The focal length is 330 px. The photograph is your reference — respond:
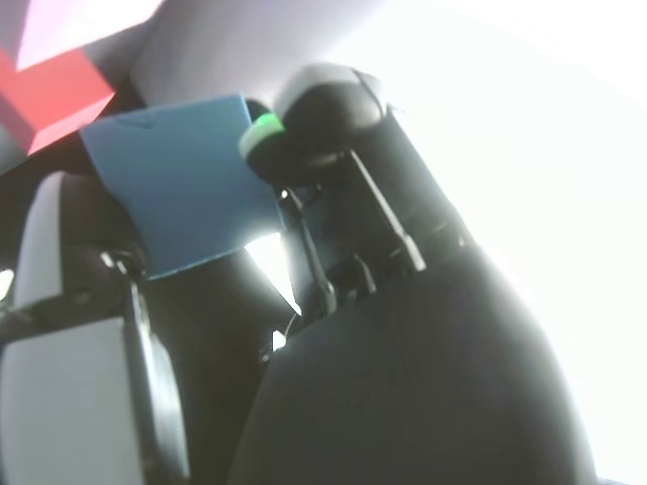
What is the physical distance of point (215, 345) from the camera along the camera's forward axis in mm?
662

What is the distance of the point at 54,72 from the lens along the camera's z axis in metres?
0.224

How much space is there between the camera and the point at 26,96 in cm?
21.2

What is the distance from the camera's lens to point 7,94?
0.205 m

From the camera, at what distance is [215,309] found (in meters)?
0.658

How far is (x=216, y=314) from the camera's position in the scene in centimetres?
65.9

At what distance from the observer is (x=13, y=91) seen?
0.207 m
